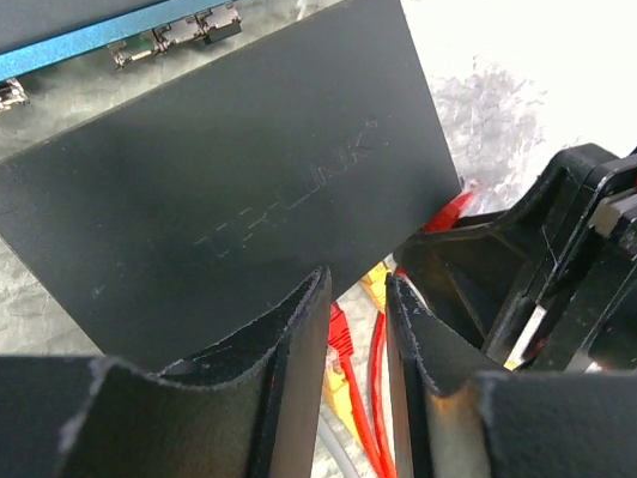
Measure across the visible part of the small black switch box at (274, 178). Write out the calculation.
Physical span ≈ 15.6 cm
Edge pixels: (46, 286), (431, 104)
Apparent span = sqrt((431 - 46)^2 + (286 - 104)^2) = 426 px
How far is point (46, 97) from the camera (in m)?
0.141
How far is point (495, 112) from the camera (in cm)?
27.5
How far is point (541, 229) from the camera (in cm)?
14.9
